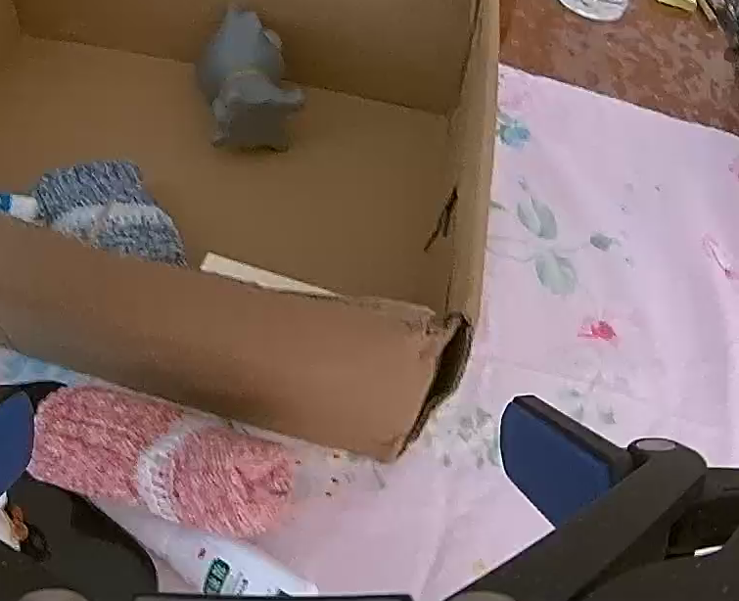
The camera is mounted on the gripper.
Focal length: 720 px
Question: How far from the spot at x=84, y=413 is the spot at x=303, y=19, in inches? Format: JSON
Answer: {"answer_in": 9.6}

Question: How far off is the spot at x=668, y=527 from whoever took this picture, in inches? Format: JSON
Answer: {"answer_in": 3.1}

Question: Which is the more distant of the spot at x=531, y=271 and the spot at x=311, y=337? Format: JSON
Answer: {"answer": "spot at x=531, y=271"}

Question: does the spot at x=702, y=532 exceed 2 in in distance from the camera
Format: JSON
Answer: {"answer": true}

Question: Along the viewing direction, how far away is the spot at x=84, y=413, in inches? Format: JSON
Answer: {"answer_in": 8.8}

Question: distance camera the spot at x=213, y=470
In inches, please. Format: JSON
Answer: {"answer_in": 8.2}

